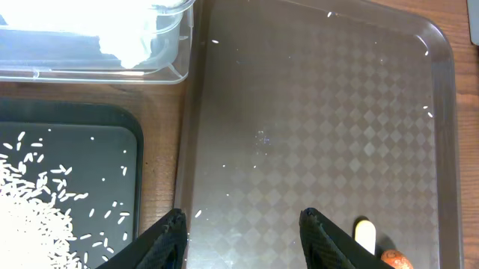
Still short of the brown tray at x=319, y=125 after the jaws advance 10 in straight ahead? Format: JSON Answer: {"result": false}
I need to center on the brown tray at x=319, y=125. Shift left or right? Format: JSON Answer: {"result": "right"}
